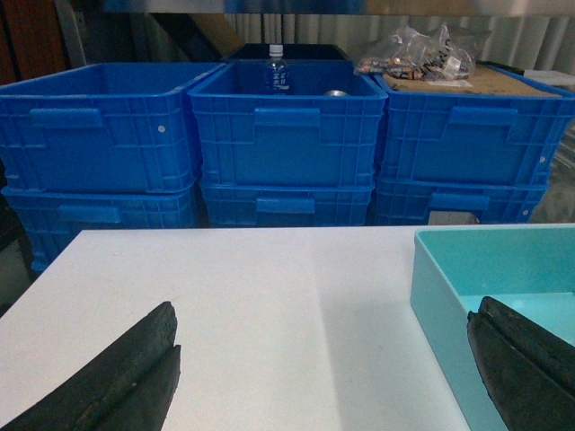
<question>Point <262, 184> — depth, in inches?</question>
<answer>It's 25.1 in away.</answer>
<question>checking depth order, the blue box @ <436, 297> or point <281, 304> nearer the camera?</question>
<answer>That's the blue box @ <436, 297>.</answer>
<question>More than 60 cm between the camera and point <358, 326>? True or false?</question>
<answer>false</answer>
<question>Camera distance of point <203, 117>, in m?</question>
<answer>Somewhere near 0.578 m.</answer>
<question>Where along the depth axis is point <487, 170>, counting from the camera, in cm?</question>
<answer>The depth is 65.4 cm.</answer>
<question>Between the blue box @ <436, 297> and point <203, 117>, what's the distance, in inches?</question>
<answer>Roughly 17.1 in in a straight line.</answer>
